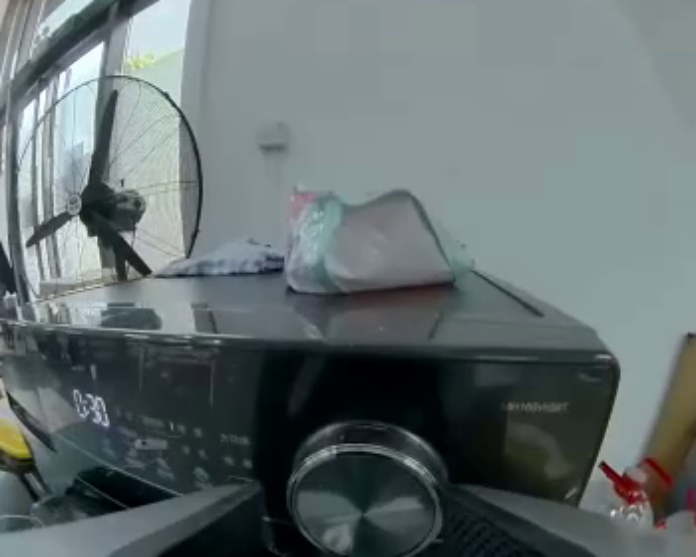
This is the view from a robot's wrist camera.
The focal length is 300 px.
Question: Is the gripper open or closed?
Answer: It is open.

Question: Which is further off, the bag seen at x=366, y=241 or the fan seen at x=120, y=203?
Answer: The fan.

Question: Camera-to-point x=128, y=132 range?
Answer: 82.2 cm.

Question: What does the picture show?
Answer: A close view of a dark appliance with a large round dial and a lit display, with a plastic package and a cloth on top and a black fan by a window behind it.

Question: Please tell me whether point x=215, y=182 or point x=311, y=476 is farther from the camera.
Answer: Point x=215, y=182.

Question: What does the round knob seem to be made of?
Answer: The round knob looks like it is made of shiny metal or metal-finished plastic.

